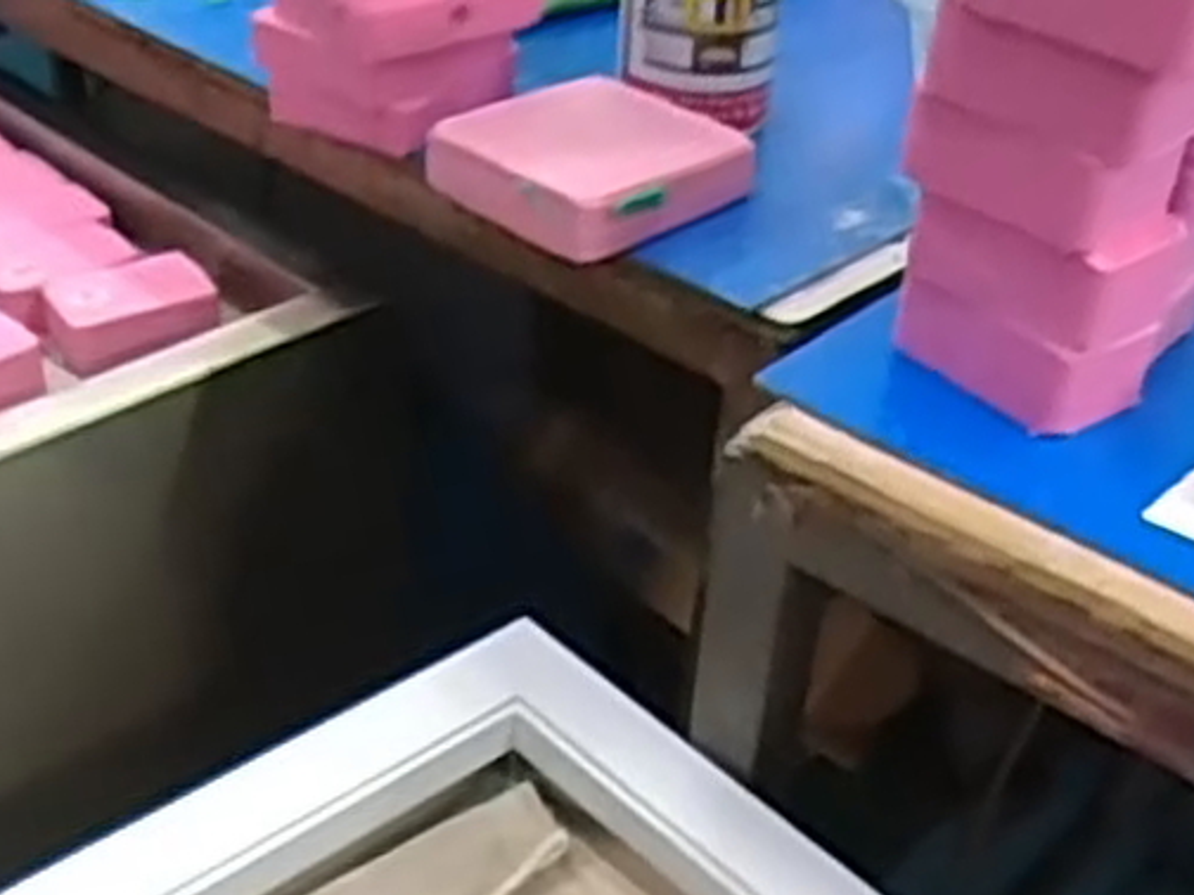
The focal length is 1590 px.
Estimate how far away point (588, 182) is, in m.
0.592
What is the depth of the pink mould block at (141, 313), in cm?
74.5
